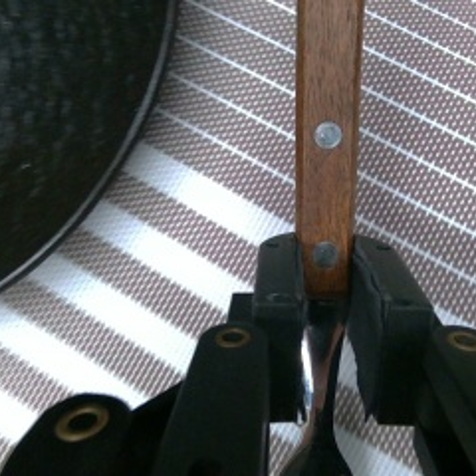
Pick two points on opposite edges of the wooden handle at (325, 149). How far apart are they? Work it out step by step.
Physical size ≈ 1.2 cm
Edge pixels: (295, 148), (355, 150)
Apparent size = √((355 − 295)² + (150 − 148)²) = 60 px
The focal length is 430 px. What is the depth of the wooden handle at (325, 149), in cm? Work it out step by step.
Distance = focal length × physical size / apparent size = 430 × 1.2 / 60 = 8.6 cm
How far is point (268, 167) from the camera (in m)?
0.138
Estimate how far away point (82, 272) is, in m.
0.138
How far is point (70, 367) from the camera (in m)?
0.135
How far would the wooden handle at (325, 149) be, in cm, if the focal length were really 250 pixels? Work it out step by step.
Distance = focal length × physical size / apparent size = 250 × 1.2 / 60 = 5.0 cm
